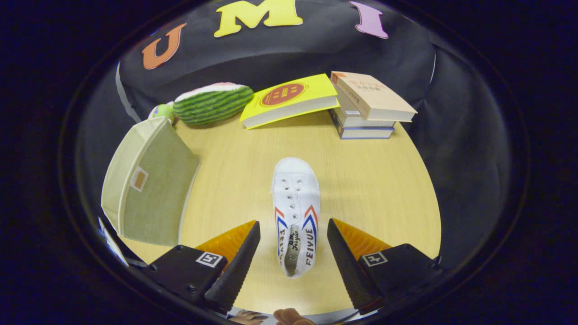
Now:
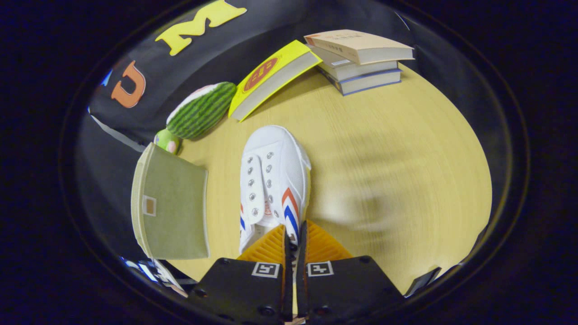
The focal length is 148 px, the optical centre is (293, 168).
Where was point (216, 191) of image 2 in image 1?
[205, 185]
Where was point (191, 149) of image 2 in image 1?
[185, 134]
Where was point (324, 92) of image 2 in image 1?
[327, 130]
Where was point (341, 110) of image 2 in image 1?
[335, 150]
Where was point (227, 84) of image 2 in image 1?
[248, 89]
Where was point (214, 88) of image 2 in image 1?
[237, 88]
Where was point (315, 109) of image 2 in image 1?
[316, 143]
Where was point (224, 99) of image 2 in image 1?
[240, 103]
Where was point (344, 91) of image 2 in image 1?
[342, 136]
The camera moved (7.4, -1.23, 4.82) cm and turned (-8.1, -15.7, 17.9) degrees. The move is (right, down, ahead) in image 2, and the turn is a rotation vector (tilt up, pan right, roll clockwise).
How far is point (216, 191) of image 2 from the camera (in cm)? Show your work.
Match in image 1: (205, 185)
Lens distortion: too large to triangulate
Depth by eye: about 29.8 cm
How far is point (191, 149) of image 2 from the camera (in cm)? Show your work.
Match in image 1: (185, 134)
Lens distortion: too large to triangulate
Depth by eye: about 41.5 cm
